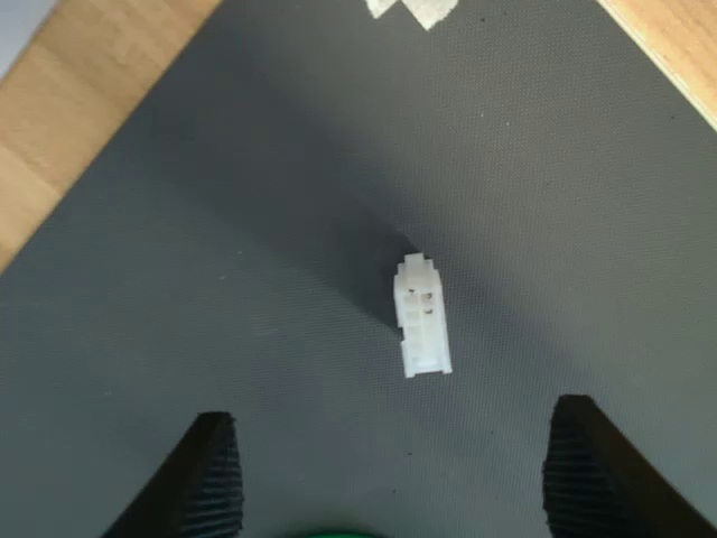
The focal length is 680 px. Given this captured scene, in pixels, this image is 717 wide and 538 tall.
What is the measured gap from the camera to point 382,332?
0.197m

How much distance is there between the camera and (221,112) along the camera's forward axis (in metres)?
0.181

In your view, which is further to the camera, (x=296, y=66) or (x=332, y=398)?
(x=332, y=398)

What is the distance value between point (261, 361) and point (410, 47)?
0.097 meters

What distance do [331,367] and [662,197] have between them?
10.4 cm

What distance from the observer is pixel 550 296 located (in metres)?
0.194

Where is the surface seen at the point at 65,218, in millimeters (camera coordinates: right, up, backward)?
(-81, 14, -189)

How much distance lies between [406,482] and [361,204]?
8.8 cm

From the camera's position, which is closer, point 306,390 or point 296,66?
point 296,66

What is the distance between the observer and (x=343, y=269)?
0.192m

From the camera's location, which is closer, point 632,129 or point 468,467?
point 632,129

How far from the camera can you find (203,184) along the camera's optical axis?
0.610ft

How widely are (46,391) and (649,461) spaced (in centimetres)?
17.2

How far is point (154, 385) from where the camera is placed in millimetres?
202

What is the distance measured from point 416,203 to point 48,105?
0.101 m

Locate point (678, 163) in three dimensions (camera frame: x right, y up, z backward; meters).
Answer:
(0.085, 0.029, -0.184)

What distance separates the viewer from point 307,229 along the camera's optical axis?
18.9 cm

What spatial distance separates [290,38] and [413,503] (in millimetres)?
141

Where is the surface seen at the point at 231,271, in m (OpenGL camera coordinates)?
(-0.036, 0.000, -0.193)

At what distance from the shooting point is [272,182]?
186mm

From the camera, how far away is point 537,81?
0.587 feet
